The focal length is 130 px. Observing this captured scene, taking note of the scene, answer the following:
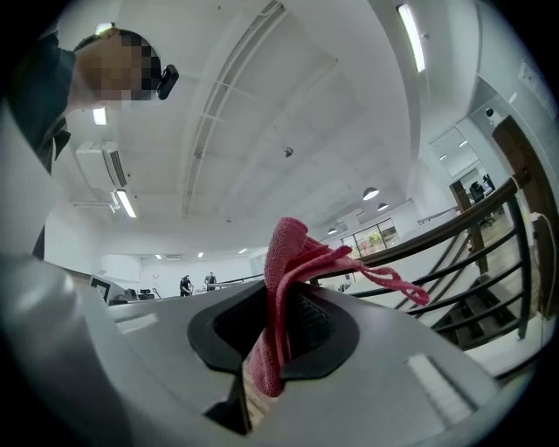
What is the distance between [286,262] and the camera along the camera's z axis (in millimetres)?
103

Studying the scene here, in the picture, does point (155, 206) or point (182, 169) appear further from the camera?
point (155, 206)

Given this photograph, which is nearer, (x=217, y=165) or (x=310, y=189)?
(x=217, y=165)

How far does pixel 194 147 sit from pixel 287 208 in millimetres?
3890

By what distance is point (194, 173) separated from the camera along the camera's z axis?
8.162 ft

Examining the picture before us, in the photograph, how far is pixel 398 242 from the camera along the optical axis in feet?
16.597

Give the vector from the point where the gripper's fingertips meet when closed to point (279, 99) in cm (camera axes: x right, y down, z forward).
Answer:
(2.4, -201.4, 161.3)

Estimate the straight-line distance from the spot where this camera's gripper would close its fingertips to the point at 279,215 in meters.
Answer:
5.517

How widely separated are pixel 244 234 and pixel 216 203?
167.0 centimetres

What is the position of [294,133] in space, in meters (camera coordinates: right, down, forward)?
(0.324, -1.749, 2.408)

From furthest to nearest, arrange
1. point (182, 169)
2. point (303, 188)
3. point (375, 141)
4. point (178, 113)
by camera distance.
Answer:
point (303, 188), point (375, 141), point (182, 169), point (178, 113)

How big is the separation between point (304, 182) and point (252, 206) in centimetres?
193.3

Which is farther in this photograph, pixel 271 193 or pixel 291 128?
pixel 271 193

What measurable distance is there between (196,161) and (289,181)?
247.3 cm

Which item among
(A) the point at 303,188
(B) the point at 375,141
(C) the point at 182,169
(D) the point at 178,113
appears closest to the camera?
(D) the point at 178,113

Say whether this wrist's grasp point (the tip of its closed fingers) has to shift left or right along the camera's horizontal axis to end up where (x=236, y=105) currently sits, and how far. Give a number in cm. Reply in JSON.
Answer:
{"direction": "left", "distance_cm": 66.9}

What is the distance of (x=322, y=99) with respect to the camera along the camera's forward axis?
1793 mm

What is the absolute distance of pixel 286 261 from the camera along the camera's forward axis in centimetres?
10.3

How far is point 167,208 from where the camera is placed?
10.158 feet

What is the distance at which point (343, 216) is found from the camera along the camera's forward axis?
19.660ft

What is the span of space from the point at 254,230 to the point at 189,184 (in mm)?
3054

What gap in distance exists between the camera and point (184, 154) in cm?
198.5

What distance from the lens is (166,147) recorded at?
5.784 ft

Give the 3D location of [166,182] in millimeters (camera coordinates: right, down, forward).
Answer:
(-2567, -818, 2417)

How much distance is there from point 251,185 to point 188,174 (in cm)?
167.7

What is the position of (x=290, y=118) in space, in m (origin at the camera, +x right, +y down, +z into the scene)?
(0.211, -1.846, 2.075)
